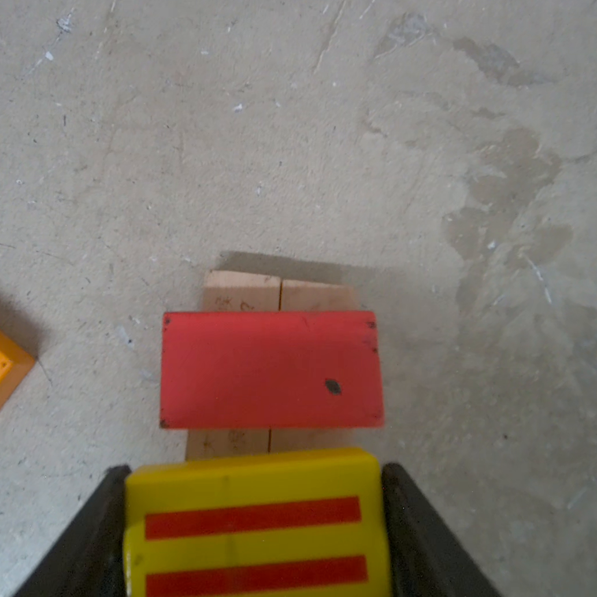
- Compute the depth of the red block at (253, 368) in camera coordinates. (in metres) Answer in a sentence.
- In this image, the depth of the red block at (253, 368) is roughly 0.106 metres.
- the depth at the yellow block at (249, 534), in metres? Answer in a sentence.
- The estimated depth of the yellow block at (249, 534) from the camera is 0.083 metres.
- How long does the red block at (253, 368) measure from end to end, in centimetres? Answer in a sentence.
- In real life, the red block at (253, 368) is about 5.9 centimetres long.
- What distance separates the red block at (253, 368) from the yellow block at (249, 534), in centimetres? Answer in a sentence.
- Going straight from the red block at (253, 368) to the yellow block at (249, 534) covers 3.6 centimetres.
